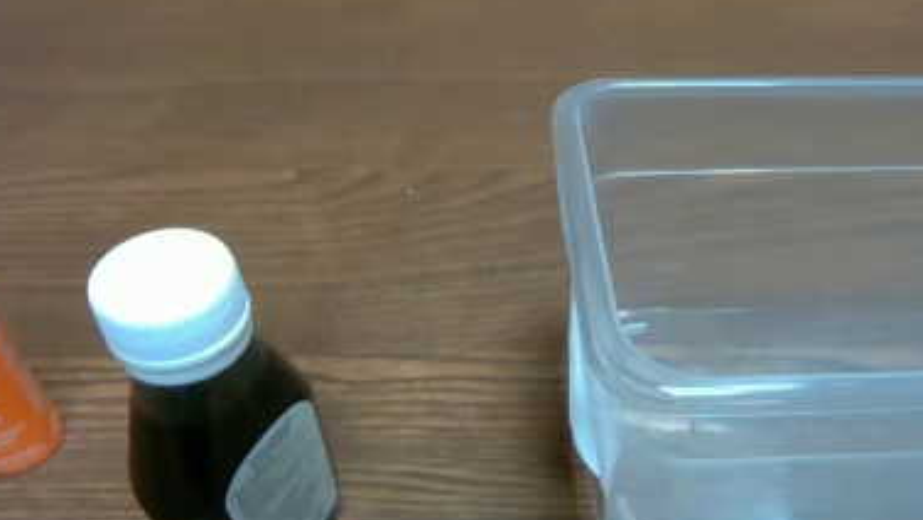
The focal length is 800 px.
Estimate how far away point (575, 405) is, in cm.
20.5
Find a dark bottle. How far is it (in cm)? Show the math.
Position in the image: (231, 474)
Edges: (130, 441), (310, 392)
Span in pixels = √((310 - 130)² + (441 - 392)²) = 187 px
Actual span ≈ 4.3 cm
Distance = focal length × actual span / span in pixels = 800 × 4.3 / 187 = 18.4 cm
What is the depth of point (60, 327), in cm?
30.3
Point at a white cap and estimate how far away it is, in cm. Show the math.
Position in the image: (168, 290)
Edges: (143, 233), (199, 378)
Span in pixels = √((199 - 143)² + (378 - 233)²) = 155 px
Actual span ≈ 3.4 cm
Distance = focal length × actual span / span in pixels = 800 × 3.4 / 155 = 17.5 cm
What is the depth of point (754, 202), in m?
0.288
